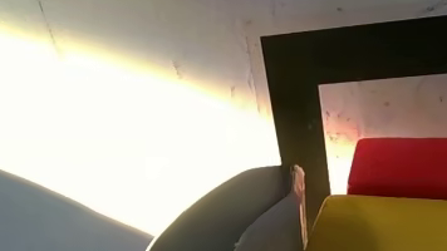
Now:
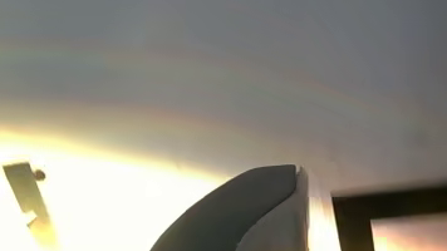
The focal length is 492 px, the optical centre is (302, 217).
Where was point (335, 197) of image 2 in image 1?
[266, 39]
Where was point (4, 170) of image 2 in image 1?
out of view
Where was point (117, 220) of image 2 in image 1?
out of view
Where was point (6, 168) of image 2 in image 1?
out of view
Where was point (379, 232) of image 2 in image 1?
[329, 96]
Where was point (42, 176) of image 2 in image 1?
out of view
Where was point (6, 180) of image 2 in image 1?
out of view
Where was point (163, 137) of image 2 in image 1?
out of view
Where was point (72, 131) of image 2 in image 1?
out of view
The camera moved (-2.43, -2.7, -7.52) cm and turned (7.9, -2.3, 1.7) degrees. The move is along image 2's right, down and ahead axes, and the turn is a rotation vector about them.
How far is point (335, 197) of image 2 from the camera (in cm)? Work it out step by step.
Same point in image 1: (266, 39)
Lens distortion: small
Corrected for the turn = (266, 39) rotated by (-7.9, 2.3, -1.7) degrees = (283, 114)
Disparity in y = 114 − 197 = -83 px
Pixels from centre = 114 − 217 = -103 px
Depth = (focal length × move down − pixels from centre × move ahead) / disparity = (492 × (-2.7) − (-103) × (-7.52)) / (-83) = (-1328.4 − 774.56) / (-83) = -2102.96 / (-83) = 25.3 cm
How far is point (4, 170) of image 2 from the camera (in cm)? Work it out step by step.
Same point in image 1: out of view, so can't triangulate
Depth by eye ≈ 28.7 cm
